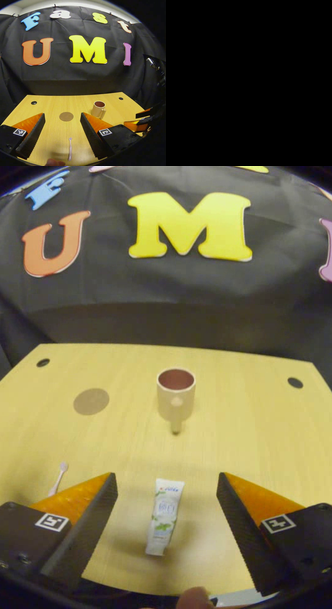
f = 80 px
**Can you estimate how far the beige cup @ x=98, y=109 is from the round brown coaster @ x=66, y=116?**
Best guess: 21cm.

**Work out how far the point at x=96, y=84 is from the wooden desktop @ x=55, y=106.**
approx 42cm

**Distance of the beige cup @ x=98, y=109 from camera < 33cm? Return a boolean.**
false

